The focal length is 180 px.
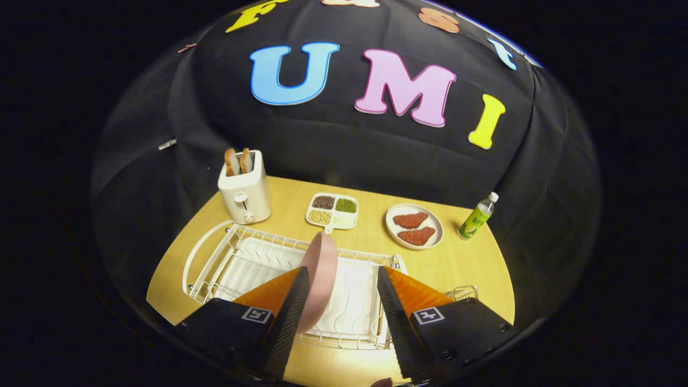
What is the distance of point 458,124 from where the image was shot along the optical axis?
1.762ft

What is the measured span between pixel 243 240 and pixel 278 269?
0.14m

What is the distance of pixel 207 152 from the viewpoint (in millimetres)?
643

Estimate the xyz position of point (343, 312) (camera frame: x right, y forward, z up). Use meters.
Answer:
(-0.010, 0.291, -0.261)

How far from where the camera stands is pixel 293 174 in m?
0.74

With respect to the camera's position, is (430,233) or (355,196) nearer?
(430,233)

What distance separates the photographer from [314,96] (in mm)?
508

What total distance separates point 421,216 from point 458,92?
568mm

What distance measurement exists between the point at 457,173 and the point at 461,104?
1.182 feet

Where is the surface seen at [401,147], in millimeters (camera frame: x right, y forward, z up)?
(202, 627, 233)

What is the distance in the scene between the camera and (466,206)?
812 millimetres

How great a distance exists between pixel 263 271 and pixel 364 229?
31.1cm

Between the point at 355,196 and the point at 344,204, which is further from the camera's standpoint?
the point at 355,196

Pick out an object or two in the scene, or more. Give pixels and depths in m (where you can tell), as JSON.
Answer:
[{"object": "green bottle", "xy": [477, 216], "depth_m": 0.457}, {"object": "white wire dish rack", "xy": [236, 252]}, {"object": "pink plate", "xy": [321, 263]}, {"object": "small wire basket", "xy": [463, 293]}, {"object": "white toaster", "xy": [244, 196], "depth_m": 0.393}]

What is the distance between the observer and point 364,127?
1.913 ft

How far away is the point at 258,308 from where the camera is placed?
0.237 ft

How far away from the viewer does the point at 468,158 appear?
2.074ft

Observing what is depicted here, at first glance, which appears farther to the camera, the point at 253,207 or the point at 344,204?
the point at 344,204
